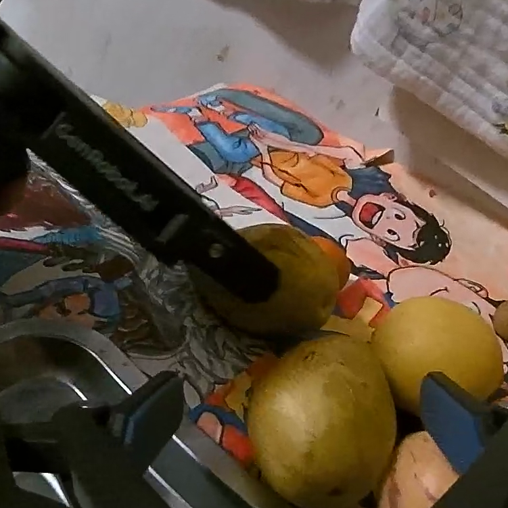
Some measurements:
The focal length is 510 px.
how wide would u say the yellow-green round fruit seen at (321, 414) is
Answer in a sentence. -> Width-wise, the yellow-green round fruit seen at (321, 414) comes in at 5.0 cm.
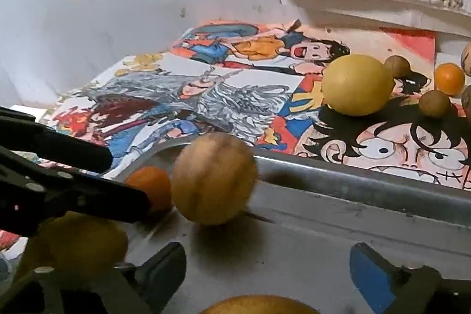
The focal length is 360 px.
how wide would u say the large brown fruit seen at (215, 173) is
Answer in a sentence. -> Width-wise, the large brown fruit seen at (215, 173) comes in at 4.6 cm.
